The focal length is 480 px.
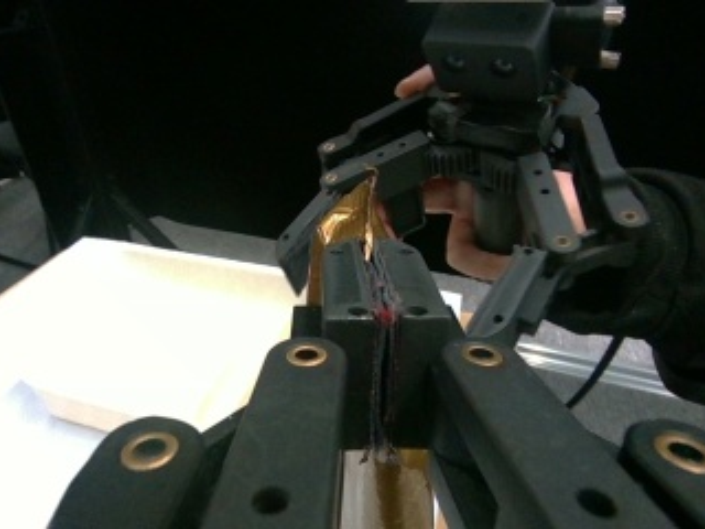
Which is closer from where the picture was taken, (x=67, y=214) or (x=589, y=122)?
(x=589, y=122)

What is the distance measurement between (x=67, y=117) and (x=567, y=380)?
1572 mm

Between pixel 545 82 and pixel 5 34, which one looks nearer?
pixel 545 82

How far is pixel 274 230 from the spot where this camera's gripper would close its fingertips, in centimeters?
147.8

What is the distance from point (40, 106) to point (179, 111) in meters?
0.373

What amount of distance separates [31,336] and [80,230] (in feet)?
4.160

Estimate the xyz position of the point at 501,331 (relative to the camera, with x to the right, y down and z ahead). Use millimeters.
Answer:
(43, 20, 142)

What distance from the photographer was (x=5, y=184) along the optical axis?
223.6cm

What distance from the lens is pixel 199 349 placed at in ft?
1.270

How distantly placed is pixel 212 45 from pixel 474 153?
1.309 metres

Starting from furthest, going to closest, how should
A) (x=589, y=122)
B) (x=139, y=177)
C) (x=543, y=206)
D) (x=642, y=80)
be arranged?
(x=139, y=177) → (x=642, y=80) → (x=589, y=122) → (x=543, y=206)

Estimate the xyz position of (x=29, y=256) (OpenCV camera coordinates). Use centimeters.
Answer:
(-121.5, -2.9, 171.4)

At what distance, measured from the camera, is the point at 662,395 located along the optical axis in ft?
4.261

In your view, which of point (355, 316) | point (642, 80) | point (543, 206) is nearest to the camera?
point (355, 316)

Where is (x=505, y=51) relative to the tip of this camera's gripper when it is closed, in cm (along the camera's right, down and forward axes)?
(5.4, -8.6, 6.5)

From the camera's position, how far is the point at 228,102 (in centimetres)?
137.8

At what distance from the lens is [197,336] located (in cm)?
39.9

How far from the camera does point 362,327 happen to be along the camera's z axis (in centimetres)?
7.7

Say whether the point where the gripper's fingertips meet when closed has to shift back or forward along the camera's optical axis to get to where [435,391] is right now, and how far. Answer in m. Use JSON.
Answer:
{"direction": "back", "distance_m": 0.036}

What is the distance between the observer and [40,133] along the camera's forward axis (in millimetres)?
1276

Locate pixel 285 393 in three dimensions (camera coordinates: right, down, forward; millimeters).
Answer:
(-9, 17, 63)

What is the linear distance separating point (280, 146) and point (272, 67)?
8.83 inches

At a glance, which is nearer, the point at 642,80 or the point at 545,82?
the point at 545,82

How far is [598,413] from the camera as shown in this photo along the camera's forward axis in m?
1.246

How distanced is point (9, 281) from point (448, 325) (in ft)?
6.373

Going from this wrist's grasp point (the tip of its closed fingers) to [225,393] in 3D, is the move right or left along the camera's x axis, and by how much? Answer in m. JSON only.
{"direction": "left", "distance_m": 0.096}

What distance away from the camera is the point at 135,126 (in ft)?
4.918
